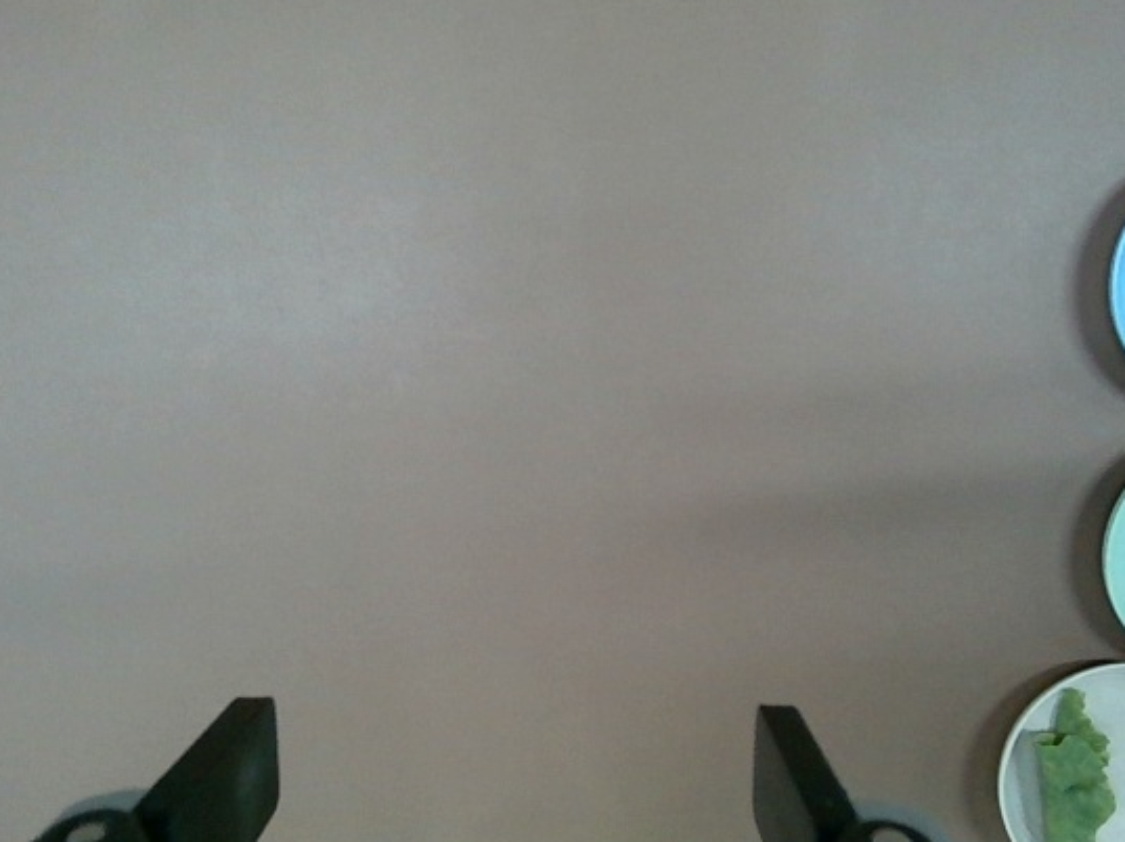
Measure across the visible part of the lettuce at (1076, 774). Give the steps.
True size ≈ 5.3 cm
Edges: (1038, 780), (1106, 771)
Apparent size = √((1106 - 1038)² + (780 - 771)²) = 69 px
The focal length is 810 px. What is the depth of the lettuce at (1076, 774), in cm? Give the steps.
Distance from the camera = focal length · true size / apparent size = 810 · 5.3 / 69 = 62.2 cm
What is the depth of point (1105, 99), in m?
0.59
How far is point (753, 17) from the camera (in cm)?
58.3
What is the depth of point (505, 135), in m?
0.59
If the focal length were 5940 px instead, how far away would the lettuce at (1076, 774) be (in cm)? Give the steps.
Distance from the camera = focal length · true size / apparent size = 5940 · 5.3 / 69 = 456.3 cm
